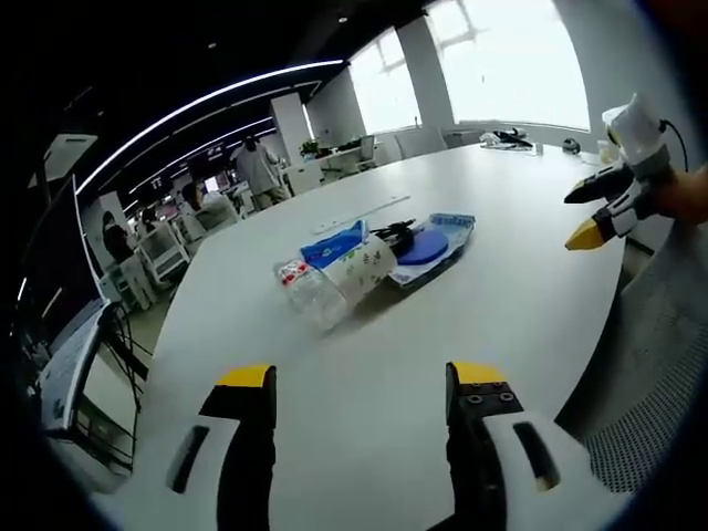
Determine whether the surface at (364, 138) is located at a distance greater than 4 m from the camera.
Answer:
nope
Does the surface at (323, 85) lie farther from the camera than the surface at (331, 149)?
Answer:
yep
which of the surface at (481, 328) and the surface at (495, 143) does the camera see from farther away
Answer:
surface at (495, 143)
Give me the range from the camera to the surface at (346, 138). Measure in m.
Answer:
5.03
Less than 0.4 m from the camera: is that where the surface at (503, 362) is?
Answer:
yep
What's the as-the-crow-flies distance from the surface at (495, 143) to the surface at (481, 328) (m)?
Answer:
1.68
